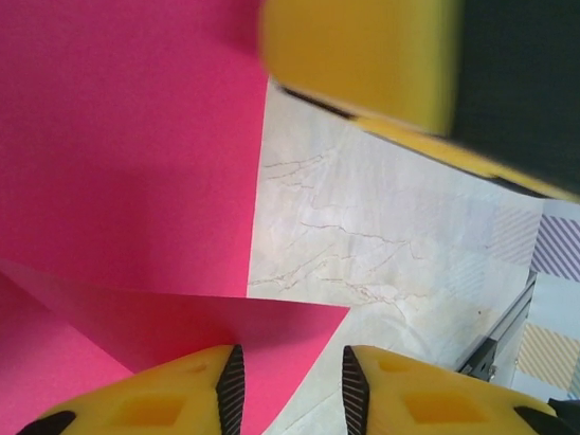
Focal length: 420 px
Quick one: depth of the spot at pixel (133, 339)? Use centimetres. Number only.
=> 9.4
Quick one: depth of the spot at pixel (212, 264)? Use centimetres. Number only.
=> 13.2
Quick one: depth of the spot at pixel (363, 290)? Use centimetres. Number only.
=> 21.4
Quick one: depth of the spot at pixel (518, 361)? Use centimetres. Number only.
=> 65.2
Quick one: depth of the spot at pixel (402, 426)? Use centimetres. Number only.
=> 6.0
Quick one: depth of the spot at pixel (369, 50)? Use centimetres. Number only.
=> 6.0
